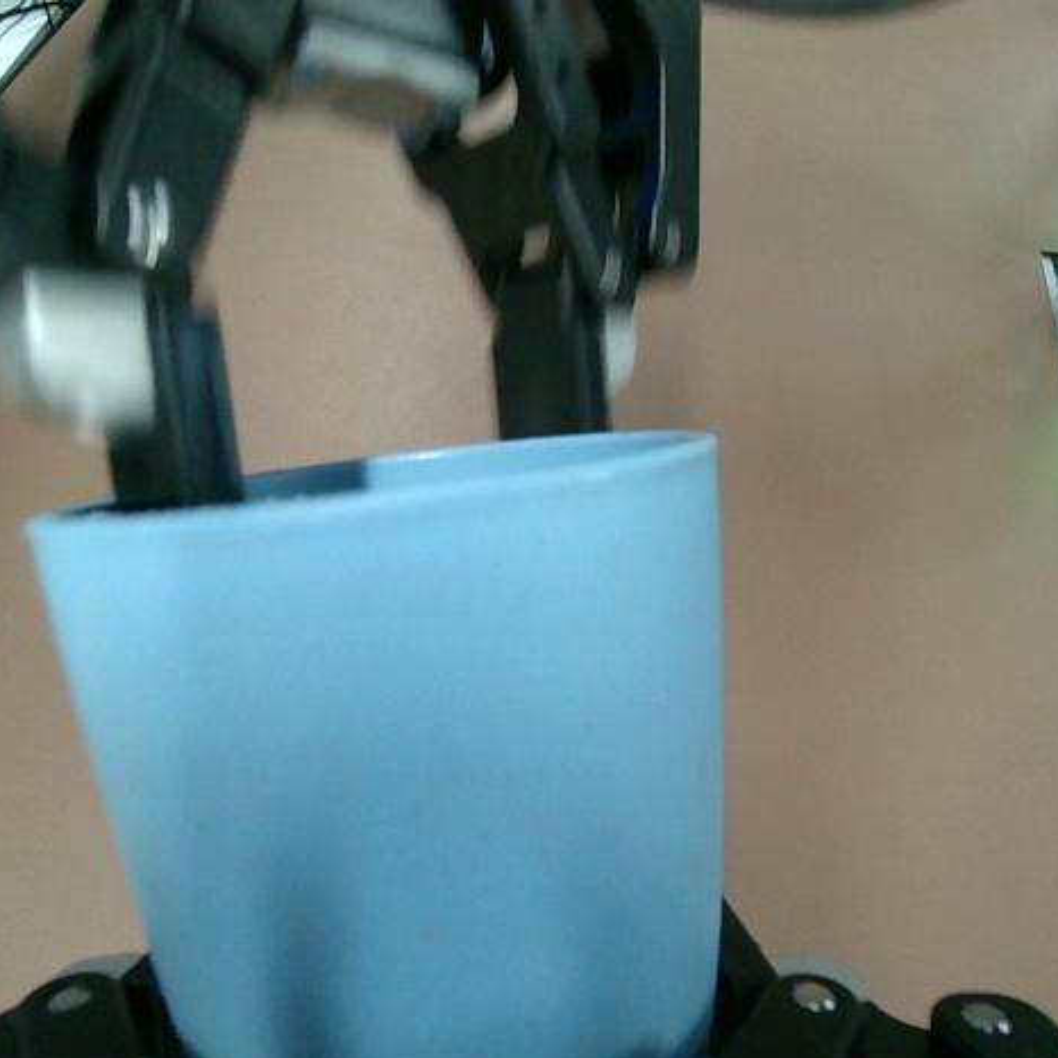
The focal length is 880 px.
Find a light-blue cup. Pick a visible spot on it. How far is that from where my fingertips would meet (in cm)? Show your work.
Where the fingertips would meet: pixel (476, 887), depth ~ 16.4 cm
Light-blue cup: pixel (400, 698), depth ~ 7.8 cm
Forward = object depth - fingertip depth = 7.8 - 16.4 = -8.6 cm
Right of the fingertips ~ -0.1 cm
Down from the fingertips ~ -5.0 cm
Total distance = sqrt(forward**2 + right**2 + down**2) = sqrt((-8.6)**2 + (-0.1)**2 + (-5.0)**2) = 9.9 cm
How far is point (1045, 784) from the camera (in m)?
0.518
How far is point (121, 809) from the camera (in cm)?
8.8
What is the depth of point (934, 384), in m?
0.680
